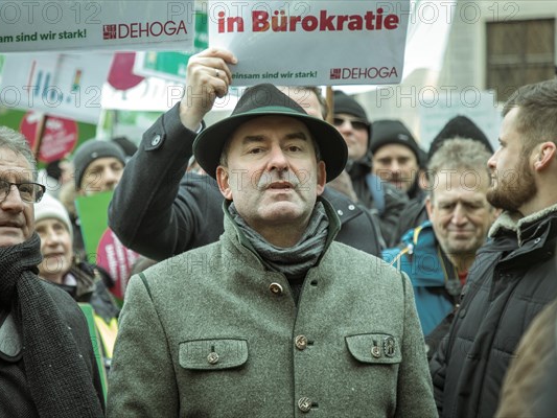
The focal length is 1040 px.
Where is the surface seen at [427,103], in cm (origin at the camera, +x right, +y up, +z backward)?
(114, 80, -799)

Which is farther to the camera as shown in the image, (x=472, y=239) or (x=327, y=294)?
(x=472, y=239)

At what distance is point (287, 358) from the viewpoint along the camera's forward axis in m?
3.36

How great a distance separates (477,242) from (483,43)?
66.5 ft

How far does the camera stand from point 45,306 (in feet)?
11.6

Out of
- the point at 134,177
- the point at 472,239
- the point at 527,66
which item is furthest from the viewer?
the point at 527,66

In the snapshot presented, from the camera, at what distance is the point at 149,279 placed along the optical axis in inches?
138

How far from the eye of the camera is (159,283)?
349 cm

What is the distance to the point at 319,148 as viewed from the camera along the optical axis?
385 cm

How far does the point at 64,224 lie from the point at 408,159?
11.3ft

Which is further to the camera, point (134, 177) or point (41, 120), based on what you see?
point (41, 120)

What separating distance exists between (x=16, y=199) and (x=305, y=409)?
125cm

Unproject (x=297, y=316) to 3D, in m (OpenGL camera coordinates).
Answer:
(0.06, -0.35, -3.44)

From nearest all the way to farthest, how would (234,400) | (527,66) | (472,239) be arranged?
(234,400), (472,239), (527,66)

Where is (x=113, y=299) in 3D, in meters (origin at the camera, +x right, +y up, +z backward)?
(-0.97, -0.53, -6.12)

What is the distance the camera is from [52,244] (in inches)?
228

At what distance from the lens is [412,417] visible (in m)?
3.47

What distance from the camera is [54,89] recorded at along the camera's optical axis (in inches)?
267

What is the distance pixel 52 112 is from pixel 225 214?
3.29 m

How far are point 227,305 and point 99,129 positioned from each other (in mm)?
11396

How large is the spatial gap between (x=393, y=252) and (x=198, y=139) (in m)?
1.98

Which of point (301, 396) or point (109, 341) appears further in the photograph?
point (109, 341)

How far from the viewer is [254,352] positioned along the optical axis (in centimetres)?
334
